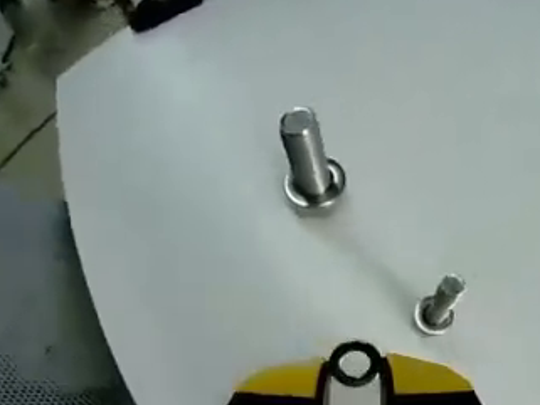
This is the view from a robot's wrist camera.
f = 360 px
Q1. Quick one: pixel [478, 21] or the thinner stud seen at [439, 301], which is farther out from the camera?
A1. pixel [478, 21]

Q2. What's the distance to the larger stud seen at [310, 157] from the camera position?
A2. ~17.6 centimetres

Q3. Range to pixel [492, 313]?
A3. ~15.3 centimetres

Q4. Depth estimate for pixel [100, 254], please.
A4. ~24.5 centimetres

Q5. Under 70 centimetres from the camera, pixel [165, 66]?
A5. yep

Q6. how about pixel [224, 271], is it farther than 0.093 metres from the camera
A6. yep

